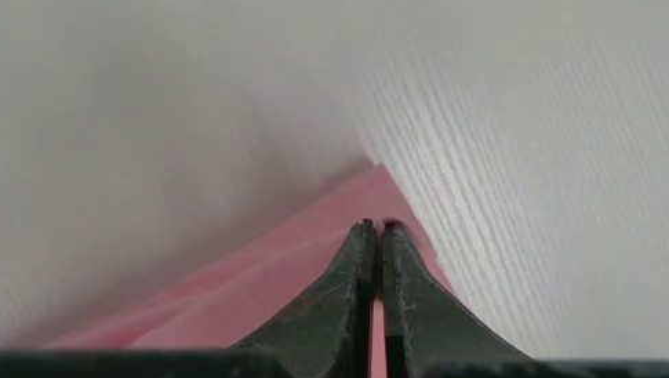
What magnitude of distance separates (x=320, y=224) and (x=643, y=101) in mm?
163

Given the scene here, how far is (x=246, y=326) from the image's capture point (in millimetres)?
267

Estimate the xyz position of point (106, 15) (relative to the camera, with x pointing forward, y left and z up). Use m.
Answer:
(0.250, 0.093, 0.071)

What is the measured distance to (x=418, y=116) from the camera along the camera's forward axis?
0.862ft

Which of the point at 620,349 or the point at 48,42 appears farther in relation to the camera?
the point at 620,349

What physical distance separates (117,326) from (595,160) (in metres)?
0.224

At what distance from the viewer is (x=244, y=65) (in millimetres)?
256

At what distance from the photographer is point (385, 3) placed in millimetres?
256

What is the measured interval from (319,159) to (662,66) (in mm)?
169

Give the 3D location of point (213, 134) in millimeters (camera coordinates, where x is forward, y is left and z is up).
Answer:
(258, 51, 23)

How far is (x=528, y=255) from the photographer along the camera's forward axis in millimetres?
274

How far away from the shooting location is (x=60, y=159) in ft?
0.839

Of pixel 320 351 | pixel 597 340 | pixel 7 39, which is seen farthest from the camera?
pixel 597 340

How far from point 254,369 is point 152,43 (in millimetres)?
239

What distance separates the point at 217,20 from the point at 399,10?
3.07 inches

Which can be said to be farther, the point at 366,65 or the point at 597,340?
the point at 597,340

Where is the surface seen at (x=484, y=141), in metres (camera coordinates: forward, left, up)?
(0.266, -0.069, 0.022)

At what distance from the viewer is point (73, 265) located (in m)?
0.261

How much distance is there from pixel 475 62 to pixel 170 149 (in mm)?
138

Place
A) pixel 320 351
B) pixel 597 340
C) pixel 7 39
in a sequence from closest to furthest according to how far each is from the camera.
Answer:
pixel 320 351 < pixel 7 39 < pixel 597 340

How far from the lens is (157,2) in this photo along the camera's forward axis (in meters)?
0.251

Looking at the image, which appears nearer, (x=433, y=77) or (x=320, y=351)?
(x=320, y=351)

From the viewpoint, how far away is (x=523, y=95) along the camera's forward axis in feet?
0.868
